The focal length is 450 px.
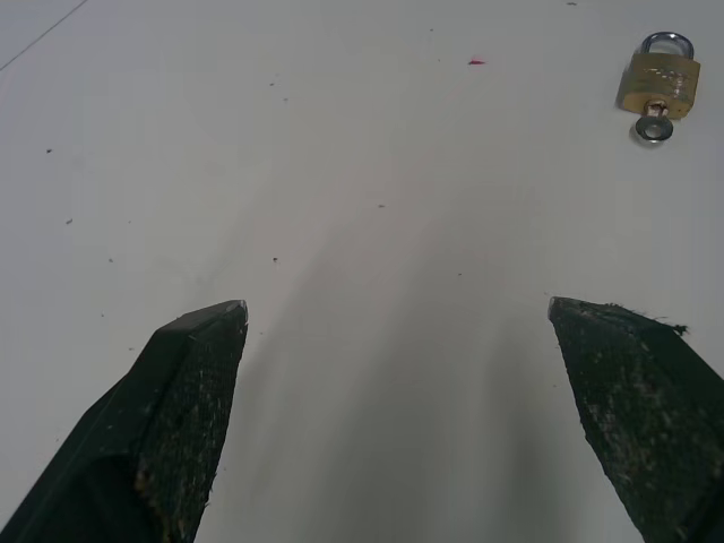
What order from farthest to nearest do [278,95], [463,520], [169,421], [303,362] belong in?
[278,95] → [303,362] → [463,520] → [169,421]

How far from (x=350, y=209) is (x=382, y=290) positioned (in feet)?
0.112

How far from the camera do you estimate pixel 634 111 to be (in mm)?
172

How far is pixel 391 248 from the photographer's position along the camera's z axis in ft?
0.498

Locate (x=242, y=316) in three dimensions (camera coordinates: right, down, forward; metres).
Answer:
(-0.027, 0.010, 0.102)

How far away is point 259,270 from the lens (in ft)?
0.501

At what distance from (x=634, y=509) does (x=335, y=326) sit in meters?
0.089

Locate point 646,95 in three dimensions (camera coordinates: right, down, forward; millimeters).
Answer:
(106, -67, 164)

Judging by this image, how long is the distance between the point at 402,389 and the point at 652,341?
71 millimetres

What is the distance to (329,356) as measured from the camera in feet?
0.446

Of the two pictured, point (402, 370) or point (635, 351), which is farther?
point (402, 370)

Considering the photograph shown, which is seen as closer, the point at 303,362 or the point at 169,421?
the point at 169,421

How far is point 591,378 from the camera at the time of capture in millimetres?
84

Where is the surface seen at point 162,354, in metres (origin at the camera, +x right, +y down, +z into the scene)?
(-0.031, 0.013, 0.070)

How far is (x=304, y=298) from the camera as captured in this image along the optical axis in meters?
0.147

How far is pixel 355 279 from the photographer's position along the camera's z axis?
14.8cm

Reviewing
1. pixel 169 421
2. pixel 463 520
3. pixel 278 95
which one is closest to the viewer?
pixel 169 421

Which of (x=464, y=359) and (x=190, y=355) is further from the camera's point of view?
(x=464, y=359)

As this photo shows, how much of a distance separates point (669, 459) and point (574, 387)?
2.8 centimetres

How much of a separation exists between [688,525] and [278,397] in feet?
0.323

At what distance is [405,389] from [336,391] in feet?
0.066

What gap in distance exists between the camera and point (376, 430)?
0.124 metres

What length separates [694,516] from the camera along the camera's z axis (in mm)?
61
